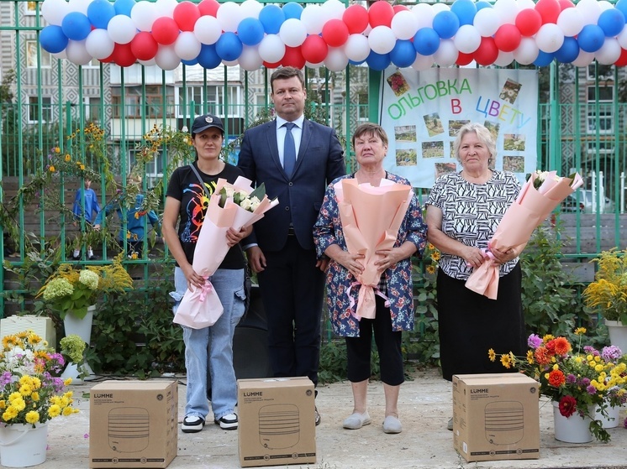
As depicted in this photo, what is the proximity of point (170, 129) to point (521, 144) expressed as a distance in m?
2.66

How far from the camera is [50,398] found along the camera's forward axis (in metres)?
3.52

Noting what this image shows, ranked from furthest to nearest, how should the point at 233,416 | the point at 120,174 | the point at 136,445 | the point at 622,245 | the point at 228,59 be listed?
1. the point at 622,245
2. the point at 120,174
3. the point at 228,59
4. the point at 233,416
5. the point at 136,445

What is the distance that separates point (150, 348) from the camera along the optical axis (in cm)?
551

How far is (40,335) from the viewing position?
16.9 ft

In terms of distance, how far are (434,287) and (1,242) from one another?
3.18m

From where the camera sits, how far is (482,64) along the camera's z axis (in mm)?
5348

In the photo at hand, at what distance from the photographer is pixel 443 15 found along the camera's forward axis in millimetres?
5066

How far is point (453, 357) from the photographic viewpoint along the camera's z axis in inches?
157

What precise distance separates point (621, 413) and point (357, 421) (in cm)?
151

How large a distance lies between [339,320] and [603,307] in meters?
2.03

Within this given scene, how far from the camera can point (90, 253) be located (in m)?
5.63

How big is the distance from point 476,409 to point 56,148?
367cm

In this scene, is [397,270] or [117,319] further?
[117,319]

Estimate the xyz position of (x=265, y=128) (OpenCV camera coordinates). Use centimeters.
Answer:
(-28, -60, 426)

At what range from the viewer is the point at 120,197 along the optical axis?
220 inches

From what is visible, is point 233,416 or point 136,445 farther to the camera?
point 233,416

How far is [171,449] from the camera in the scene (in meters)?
3.55

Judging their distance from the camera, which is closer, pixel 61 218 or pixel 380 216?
pixel 380 216

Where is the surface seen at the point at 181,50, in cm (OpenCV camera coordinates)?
(-89, -123, 500)

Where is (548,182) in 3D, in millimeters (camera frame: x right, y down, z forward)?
(1128, -250, 3590)

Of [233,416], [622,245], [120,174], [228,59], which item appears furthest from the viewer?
[622,245]

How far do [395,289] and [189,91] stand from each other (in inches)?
137
